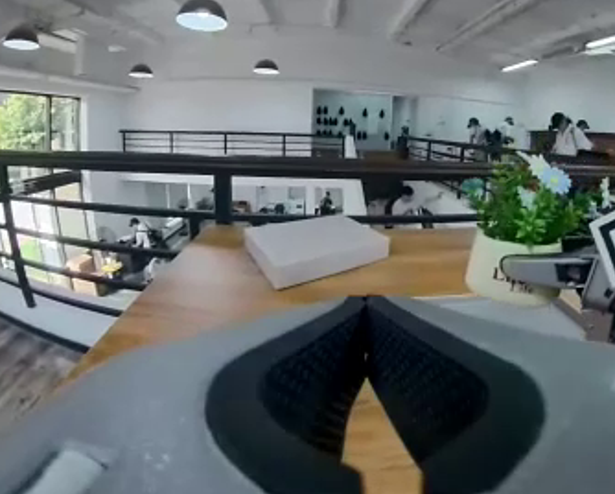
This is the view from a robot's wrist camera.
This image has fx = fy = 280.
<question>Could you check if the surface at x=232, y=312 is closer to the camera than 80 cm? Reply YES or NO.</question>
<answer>YES.</answer>
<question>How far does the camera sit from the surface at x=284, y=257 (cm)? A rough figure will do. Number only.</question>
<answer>68</answer>
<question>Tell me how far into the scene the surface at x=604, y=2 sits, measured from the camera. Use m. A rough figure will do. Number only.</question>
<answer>1.60</answer>
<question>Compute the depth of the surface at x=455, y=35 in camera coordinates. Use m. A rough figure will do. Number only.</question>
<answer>4.44</answer>
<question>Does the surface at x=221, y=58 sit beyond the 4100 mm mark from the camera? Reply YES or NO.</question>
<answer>YES.</answer>
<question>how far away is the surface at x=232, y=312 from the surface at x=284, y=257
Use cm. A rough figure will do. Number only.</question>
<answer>17</answer>
